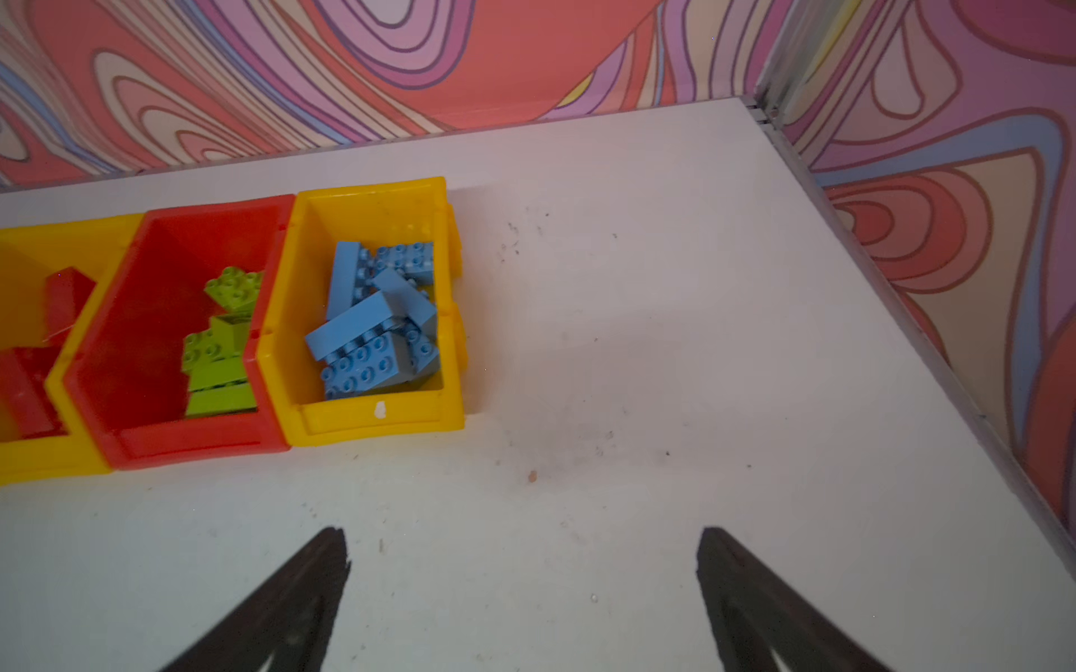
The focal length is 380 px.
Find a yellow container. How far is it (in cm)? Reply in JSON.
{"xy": [398, 213], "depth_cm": 31.7}
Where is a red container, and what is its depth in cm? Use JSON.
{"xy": [125, 381], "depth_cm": 26.0}
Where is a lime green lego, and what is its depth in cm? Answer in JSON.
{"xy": [233, 397], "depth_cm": 26.9}
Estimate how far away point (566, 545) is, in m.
0.247
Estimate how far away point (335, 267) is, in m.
0.304
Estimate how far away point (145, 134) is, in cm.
45.1
